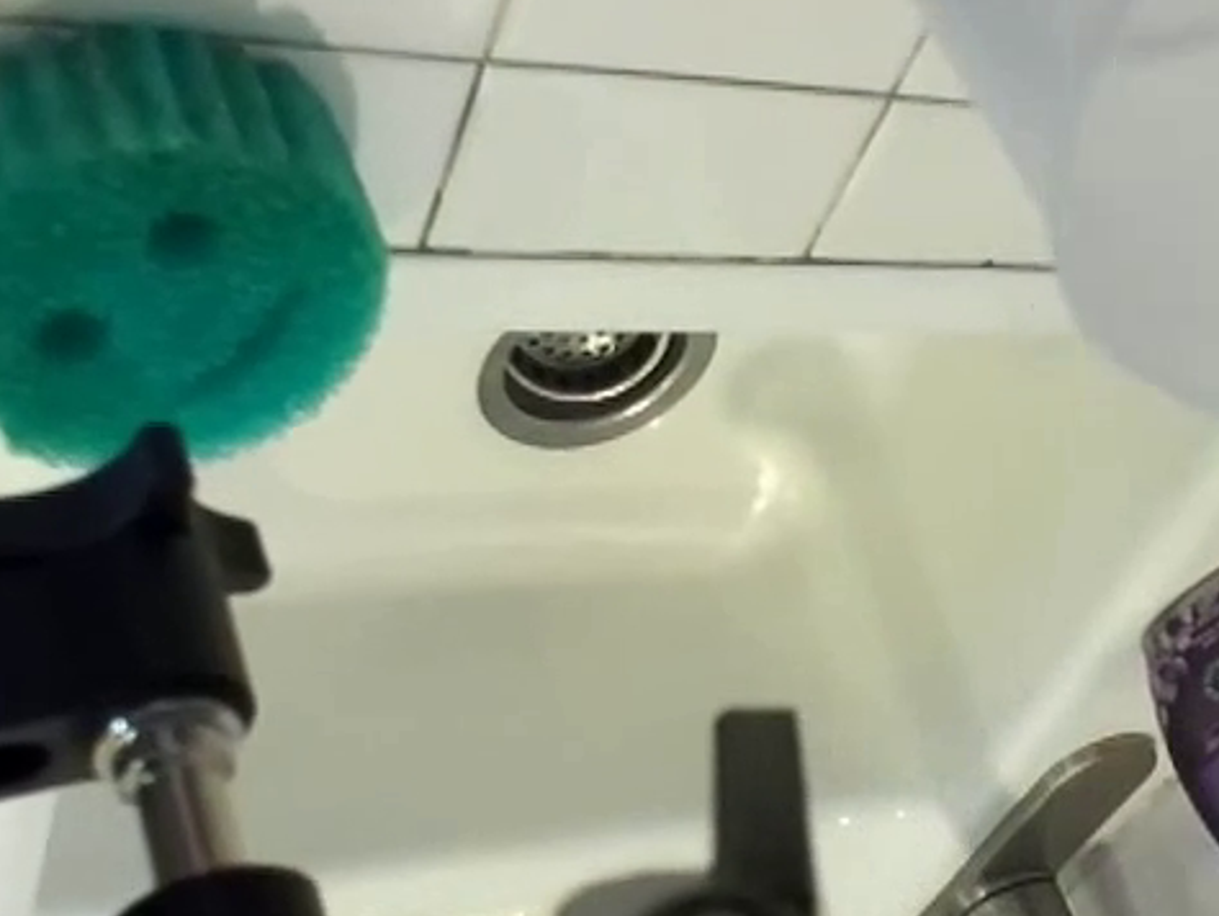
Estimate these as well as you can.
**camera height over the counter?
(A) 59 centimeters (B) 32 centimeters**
B

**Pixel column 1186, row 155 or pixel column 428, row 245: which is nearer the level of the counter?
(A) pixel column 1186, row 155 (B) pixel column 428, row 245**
B

